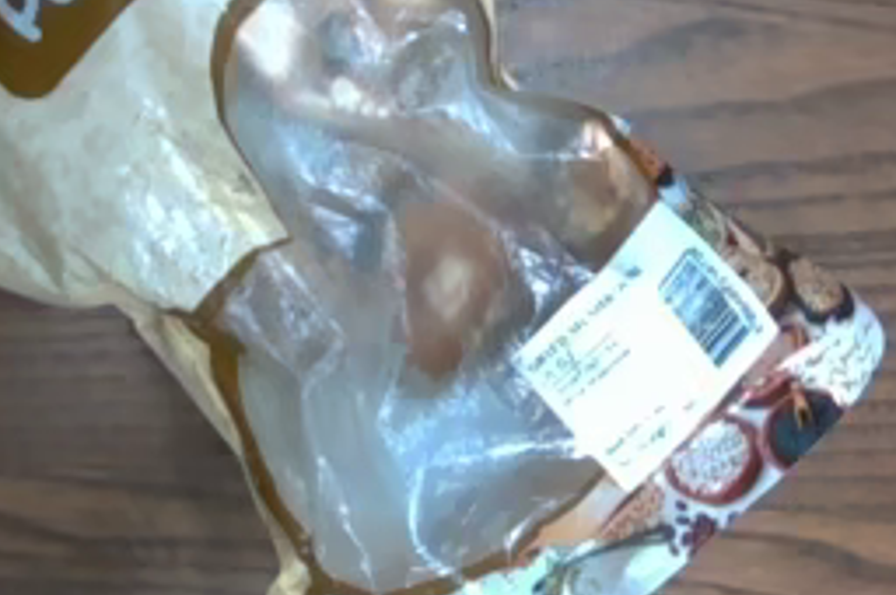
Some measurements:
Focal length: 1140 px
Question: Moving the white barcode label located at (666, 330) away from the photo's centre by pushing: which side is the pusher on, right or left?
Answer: left

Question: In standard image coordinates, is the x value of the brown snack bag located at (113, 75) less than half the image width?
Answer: yes

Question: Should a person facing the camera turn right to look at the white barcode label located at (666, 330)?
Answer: no

